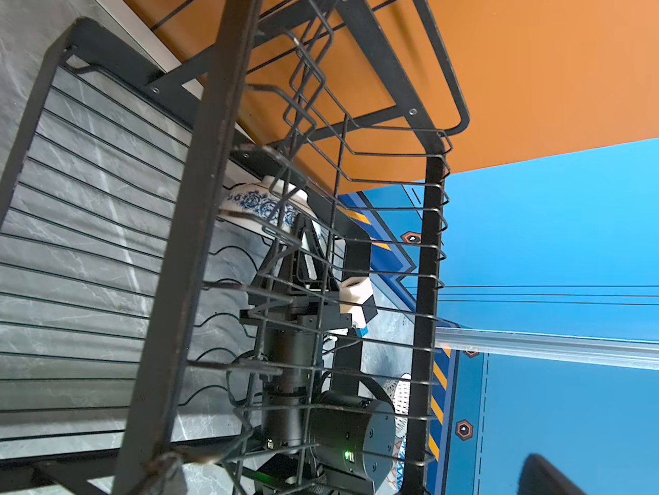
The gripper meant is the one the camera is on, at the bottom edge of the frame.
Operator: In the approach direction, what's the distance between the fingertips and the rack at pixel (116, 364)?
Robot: Roughly 183 mm ahead of the tips.
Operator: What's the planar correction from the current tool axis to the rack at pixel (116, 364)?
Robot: You'd move 208 mm to the left and 113 mm down.
